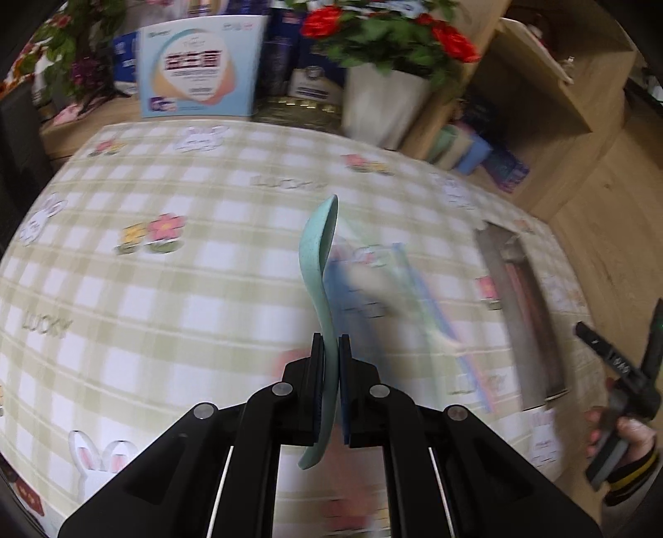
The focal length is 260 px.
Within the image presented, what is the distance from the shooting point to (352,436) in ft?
0.199

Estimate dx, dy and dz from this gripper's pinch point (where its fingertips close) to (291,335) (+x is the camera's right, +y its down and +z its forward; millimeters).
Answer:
(-31, 15, 76)

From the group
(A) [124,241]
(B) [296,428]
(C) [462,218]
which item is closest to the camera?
(B) [296,428]

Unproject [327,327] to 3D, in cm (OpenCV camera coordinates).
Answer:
(-0.1, 2.4, 11.2)

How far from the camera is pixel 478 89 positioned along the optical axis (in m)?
0.551

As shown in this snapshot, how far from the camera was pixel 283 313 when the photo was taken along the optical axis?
0.215 metres

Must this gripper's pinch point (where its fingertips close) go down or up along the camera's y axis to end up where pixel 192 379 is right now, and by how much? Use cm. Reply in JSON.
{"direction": "down", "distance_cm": 4.5}

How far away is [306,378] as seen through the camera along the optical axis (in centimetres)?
8.2

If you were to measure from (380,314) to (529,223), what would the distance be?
1.887 feet

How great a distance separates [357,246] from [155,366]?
232 millimetres

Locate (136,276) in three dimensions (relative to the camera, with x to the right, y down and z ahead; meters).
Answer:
(-0.182, 0.002, 0.190)

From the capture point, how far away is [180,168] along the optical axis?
0.915 ft

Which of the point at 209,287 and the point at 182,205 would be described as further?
the point at 182,205

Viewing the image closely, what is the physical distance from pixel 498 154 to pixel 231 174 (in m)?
0.760

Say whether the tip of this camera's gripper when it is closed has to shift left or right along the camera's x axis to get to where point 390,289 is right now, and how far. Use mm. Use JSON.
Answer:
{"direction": "right", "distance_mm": 63}

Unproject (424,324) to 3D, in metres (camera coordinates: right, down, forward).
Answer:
(0.097, 0.051, 0.246)

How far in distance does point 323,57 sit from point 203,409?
71.5cm

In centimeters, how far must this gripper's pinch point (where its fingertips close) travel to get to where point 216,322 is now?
11.2

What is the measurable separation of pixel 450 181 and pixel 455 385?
40.3 cm

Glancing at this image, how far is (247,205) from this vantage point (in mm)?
271

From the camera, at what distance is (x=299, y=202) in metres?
0.295

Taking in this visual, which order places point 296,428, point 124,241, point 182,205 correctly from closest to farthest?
point 296,428 → point 124,241 → point 182,205

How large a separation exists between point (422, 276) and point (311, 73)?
59.2cm

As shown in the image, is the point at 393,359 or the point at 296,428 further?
the point at 393,359

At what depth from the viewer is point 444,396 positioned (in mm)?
207

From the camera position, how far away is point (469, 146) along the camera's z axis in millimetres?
480

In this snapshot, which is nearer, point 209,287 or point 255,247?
point 209,287
